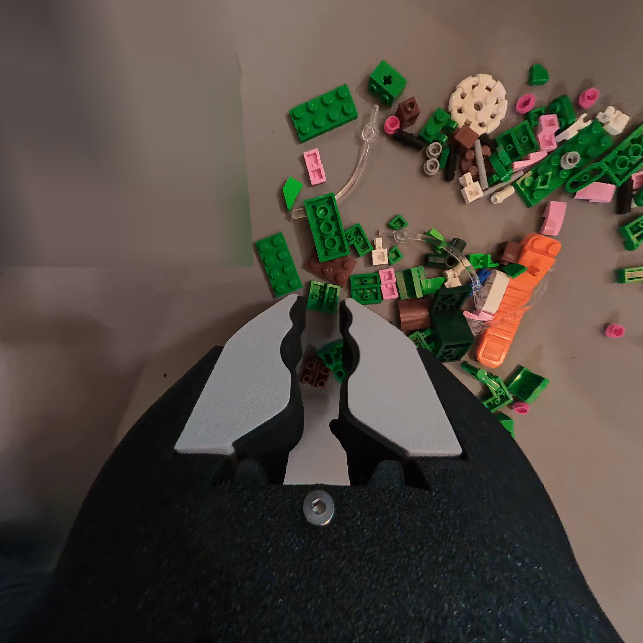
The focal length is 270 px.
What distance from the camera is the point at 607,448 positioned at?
0.521ft

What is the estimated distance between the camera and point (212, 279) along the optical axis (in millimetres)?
152

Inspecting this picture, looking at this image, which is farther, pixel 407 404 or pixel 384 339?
pixel 384 339

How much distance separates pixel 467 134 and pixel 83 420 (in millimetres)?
266

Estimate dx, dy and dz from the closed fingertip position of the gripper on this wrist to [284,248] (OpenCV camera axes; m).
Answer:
(-0.020, -0.029, 0.003)

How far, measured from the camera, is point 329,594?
1.57 inches

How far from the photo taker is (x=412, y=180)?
0.472 feet

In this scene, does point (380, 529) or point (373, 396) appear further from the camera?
point (373, 396)

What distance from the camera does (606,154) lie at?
14.0 cm

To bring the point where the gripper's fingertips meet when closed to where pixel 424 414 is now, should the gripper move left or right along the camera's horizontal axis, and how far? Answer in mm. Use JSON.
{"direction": "right", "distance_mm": 27}

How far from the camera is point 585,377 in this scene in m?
0.154

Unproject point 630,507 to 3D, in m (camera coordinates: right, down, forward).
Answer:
(0.186, 0.112, 0.162)

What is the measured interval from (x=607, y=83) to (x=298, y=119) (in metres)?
0.158

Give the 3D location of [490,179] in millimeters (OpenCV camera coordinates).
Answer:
(87, -73, 138)

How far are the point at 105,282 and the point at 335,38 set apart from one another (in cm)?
17.8

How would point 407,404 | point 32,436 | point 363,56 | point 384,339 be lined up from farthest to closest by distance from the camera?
point 32,436, point 363,56, point 384,339, point 407,404

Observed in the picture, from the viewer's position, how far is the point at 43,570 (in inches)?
6.91

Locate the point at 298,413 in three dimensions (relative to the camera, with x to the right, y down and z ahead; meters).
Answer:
(-0.007, 0.026, 0.075)

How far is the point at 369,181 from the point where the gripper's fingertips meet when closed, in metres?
0.070

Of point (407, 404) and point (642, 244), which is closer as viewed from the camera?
point (407, 404)

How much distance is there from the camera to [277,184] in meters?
0.146

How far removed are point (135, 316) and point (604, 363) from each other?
26.9cm

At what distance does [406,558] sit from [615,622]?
10.41 inches

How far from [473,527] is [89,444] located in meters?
0.209

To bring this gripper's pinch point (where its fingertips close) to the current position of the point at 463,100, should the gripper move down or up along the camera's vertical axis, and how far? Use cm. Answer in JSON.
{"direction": "up", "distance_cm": 10.1}

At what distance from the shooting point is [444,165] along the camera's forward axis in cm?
14.1

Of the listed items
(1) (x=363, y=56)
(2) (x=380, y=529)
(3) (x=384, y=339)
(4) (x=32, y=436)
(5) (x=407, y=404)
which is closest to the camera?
(2) (x=380, y=529)
